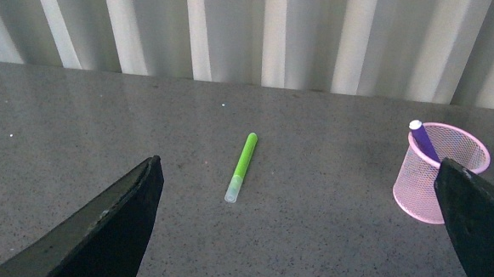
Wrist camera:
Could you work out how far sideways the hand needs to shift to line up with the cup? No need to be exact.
Best guess: 0.18 meters right.
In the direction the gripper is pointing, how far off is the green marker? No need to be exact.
0.29 meters from the fingertips.
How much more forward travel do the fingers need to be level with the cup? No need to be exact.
About 0.23 meters, forward only.
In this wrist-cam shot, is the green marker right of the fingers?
nope
